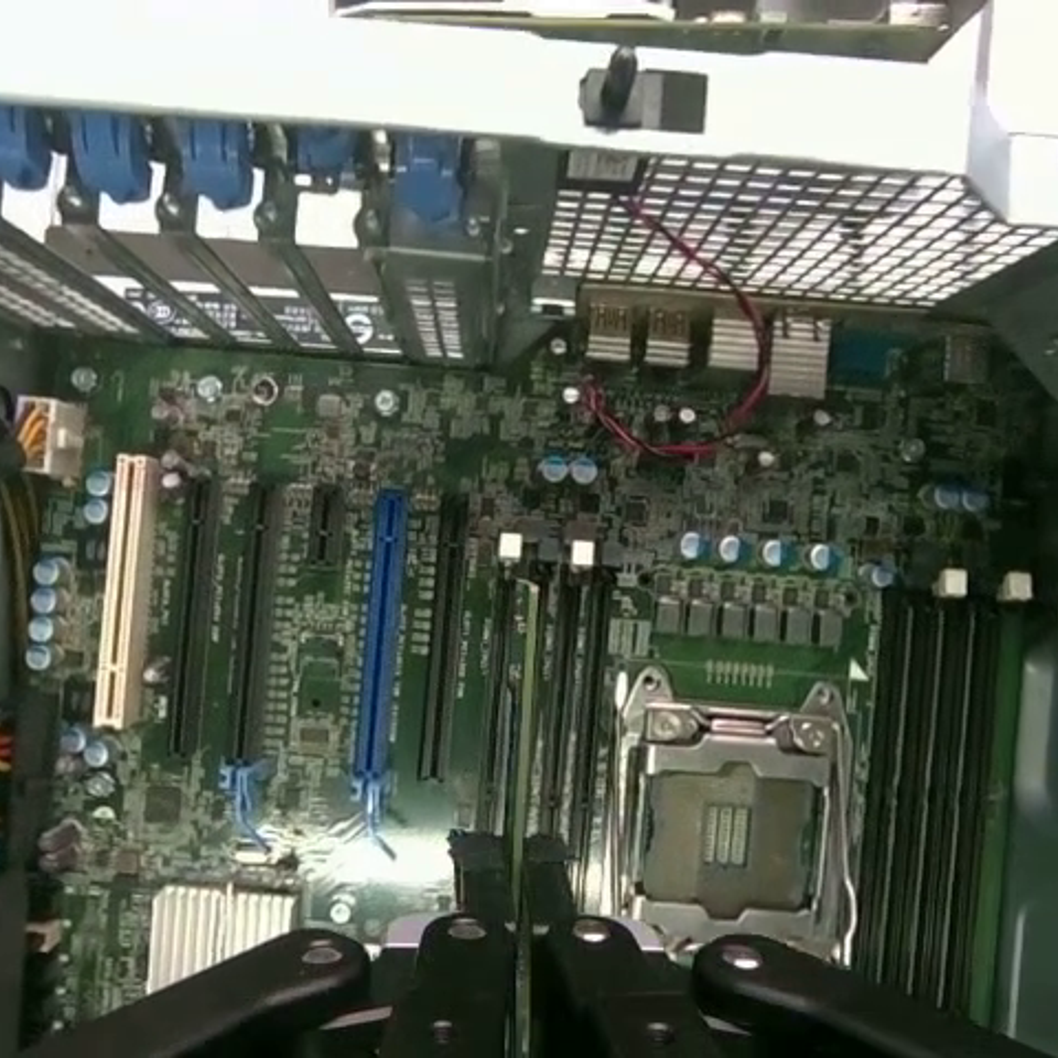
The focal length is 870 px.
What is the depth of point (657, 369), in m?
0.279
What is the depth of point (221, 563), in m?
0.283
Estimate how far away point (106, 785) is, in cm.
28.1
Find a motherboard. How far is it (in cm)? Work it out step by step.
Position in the image: (369, 611)
Opposite edges: (38, 682), (878, 665)
Span in the image = sqrt((878 - 38)^2 + (682 - 665)^2) = 840 px
Real span ≈ 27.4 cm
Depth = focal length * real span / span in the image = 870 * 27.4 / 840 = 28.4 cm
